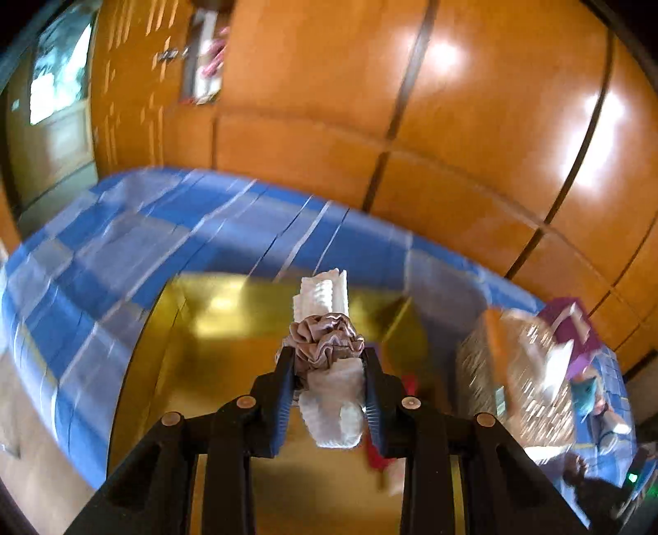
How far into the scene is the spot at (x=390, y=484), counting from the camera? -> 15.9 cm
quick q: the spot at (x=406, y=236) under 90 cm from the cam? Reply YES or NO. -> YES
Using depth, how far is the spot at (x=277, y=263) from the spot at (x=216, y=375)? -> 17.6 cm
